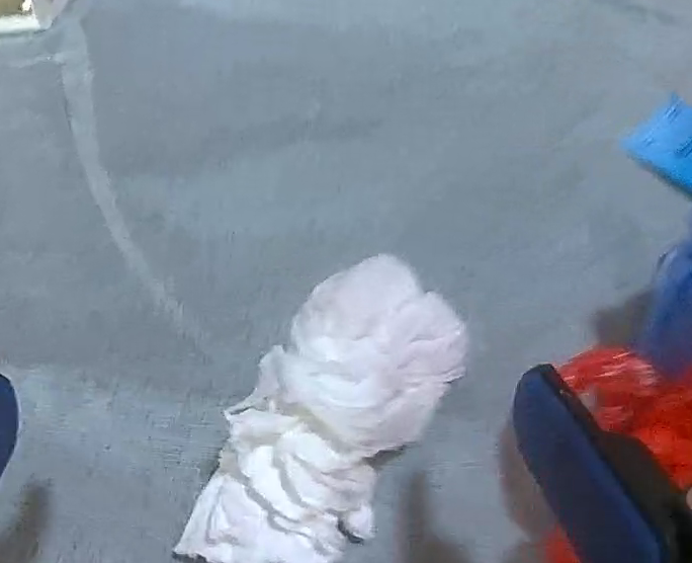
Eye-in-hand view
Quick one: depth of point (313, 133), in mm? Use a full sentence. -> Point (313, 133) has a depth from the camera of 269 mm.
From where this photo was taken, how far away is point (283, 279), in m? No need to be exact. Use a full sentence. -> Point (283, 279) has a depth from the camera of 0.21 m.
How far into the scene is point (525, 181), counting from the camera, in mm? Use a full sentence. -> The camera sees point (525, 181) at a depth of 245 mm.
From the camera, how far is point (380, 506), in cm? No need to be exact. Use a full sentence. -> Point (380, 506) lies at roughly 16 cm from the camera.
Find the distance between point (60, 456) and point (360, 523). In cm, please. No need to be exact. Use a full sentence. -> The Euclidean distance from point (60, 456) to point (360, 523) measures 9 cm.
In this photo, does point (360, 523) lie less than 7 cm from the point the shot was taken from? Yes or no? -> No
